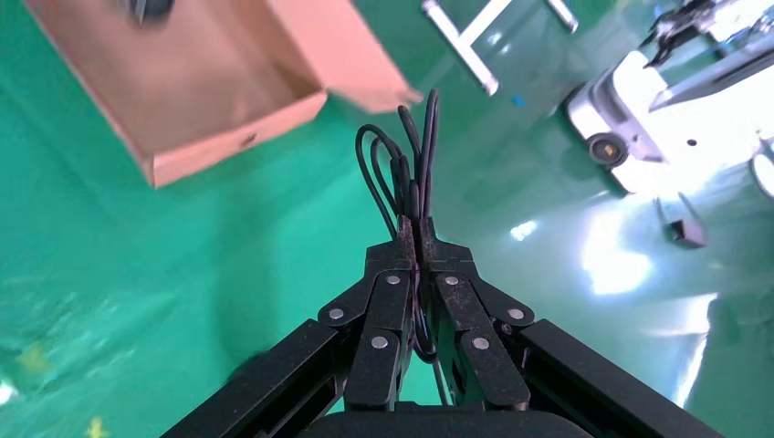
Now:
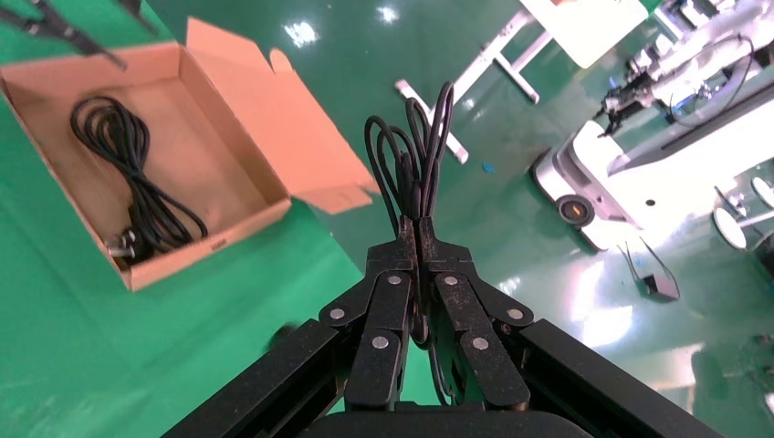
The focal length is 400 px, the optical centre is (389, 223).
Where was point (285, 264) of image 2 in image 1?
[318, 170]
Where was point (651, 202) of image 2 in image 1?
[692, 141]
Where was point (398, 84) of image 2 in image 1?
[426, 4]
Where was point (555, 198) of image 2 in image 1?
[586, 136]
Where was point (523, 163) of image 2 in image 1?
[555, 97]
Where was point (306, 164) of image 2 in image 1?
[339, 61]
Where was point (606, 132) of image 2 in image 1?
[652, 63]
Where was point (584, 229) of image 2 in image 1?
[614, 170]
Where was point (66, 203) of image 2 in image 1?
[72, 85]
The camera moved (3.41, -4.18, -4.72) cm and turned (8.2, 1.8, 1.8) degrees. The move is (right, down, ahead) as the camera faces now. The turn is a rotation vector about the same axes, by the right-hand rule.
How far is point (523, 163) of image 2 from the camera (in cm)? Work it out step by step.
Same point in image 1: (555, 97)
Lens distortion: small
Corrected for the turn = (555, 97) rotated by (-8.2, -1.8, -1.8) degrees = (532, 154)
Parallax in x = 532 − 523 = 9 px, too small to triangulate
Depth ≈ 207.9 cm
